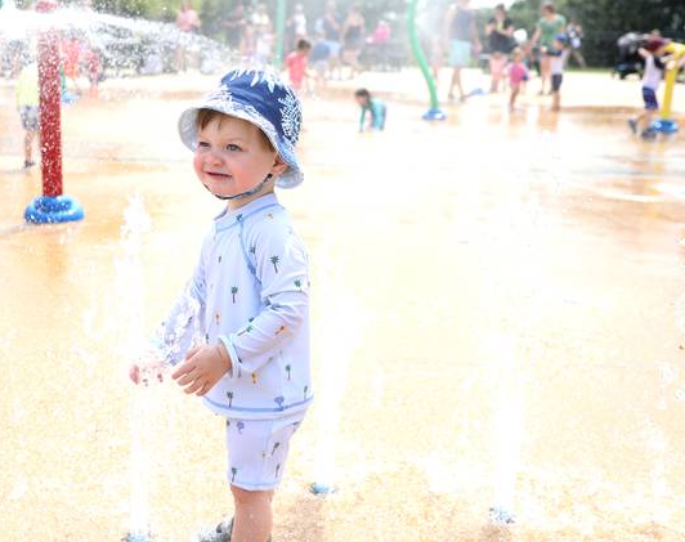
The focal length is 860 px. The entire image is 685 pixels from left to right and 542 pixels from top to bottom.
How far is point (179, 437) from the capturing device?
283 centimetres

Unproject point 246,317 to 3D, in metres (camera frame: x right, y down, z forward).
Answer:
(-0.22, 0.10, 1.94)

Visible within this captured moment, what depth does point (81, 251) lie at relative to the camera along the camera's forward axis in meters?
4.94

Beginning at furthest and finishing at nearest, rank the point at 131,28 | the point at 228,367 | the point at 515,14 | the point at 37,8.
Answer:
the point at 515,14, the point at 131,28, the point at 37,8, the point at 228,367

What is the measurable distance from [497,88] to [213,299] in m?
18.1

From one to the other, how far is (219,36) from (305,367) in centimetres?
3322

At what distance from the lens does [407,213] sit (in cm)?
621

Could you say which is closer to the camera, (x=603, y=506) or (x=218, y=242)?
(x=218, y=242)

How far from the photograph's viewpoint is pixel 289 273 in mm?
1877

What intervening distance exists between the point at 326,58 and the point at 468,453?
1834 centimetres

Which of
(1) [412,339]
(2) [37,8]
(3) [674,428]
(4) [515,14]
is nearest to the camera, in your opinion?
(3) [674,428]

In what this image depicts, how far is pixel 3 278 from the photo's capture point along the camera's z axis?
439 centimetres

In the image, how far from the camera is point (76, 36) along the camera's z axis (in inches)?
408

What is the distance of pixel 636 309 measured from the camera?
428cm

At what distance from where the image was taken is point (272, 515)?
2.25 meters

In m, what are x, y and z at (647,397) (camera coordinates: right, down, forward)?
(1.14, 0.47, 3.28)

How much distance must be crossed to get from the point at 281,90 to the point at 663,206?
5.61 m

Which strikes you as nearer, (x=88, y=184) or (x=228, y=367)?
(x=228, y=367)

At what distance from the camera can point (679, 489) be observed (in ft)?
8.65

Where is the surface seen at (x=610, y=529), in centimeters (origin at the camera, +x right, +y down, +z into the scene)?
(74, 71, 242)

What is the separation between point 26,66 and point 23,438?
5.54 meters

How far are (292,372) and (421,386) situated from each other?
142 cm

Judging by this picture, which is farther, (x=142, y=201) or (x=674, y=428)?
(x=142, y=201)
